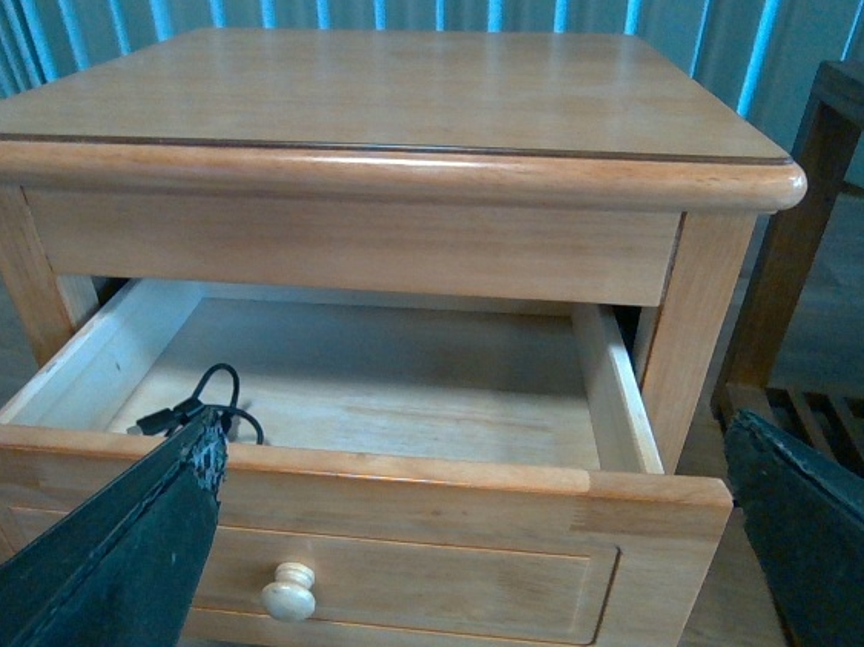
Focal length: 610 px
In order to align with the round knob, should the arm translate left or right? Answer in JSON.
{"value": "left"}
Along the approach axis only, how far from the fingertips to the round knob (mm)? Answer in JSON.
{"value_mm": 89}
